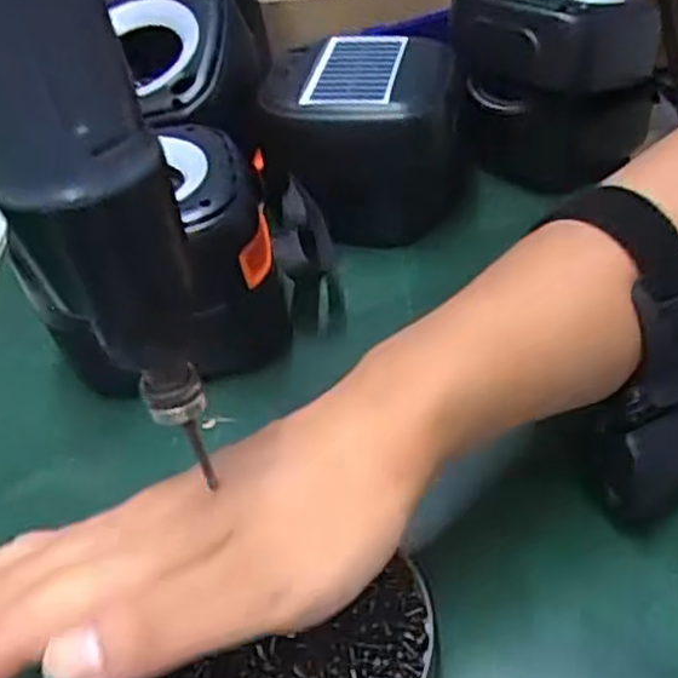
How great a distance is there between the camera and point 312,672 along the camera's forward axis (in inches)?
10.00

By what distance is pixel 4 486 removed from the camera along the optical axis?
0.369 metres

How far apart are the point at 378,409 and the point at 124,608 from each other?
0.091 m

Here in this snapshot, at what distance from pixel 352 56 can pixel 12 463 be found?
28.8 cm

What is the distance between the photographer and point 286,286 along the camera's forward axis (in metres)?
0.402

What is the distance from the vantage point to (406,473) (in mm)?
235

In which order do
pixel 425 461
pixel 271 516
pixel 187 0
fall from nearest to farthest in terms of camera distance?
1. pixel 271 516
2. pixel 425 461
3. pixel 187 0

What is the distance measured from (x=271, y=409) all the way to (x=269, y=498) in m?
0.168

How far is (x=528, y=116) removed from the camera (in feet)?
1.553

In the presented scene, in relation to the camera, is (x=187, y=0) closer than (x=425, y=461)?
No

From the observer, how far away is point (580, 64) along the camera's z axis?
0.438m

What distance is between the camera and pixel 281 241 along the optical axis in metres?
0.409

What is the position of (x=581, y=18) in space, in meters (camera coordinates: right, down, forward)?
(0.130, -0.165, 0.430)

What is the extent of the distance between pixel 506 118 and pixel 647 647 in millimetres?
320

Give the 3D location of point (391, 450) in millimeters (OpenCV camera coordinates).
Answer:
(16, 35, 236)

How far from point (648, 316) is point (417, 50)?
27.2 cm

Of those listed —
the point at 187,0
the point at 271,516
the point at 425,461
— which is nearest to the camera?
the point at 271,516

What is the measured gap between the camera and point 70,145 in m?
0.153

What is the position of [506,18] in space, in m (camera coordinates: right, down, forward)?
(0.093, -0.170, 0.447)

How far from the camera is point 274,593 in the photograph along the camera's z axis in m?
0.205
